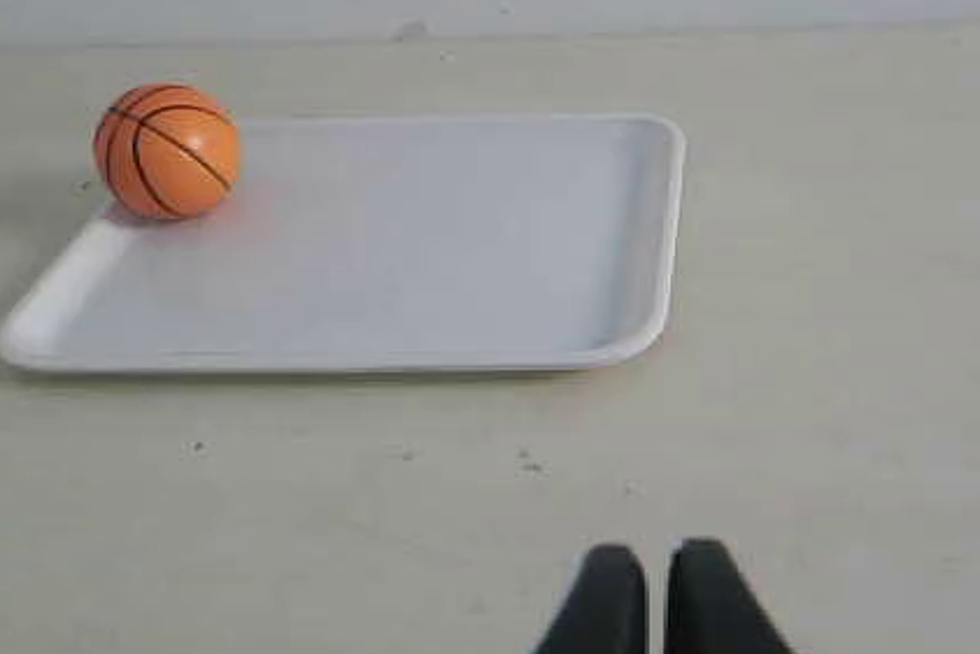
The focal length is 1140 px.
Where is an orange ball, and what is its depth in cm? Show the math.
Pixel: (164, 140)
Edges: (166, 84), (166, 219)
Span in the image = 219 - 84 = 135 px
Physical span: about 5.8 cm
Depth = focal length * physical span / span in the image = 1140 * 5.8 / 135 = 49.0 cm
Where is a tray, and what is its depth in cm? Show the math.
Pixel: (375, 245)
Edges: (73, 244), (673, 244)
Span in the image = 673 - 73 = 600 px
Physical span: about 25.9 cm
Depth = focal length * physical span / span in the image = 1140 * 25.9 / 600 = 49.2 cm
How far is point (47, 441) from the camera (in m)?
0.407
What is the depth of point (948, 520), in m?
0.349
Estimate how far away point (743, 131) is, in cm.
56.3
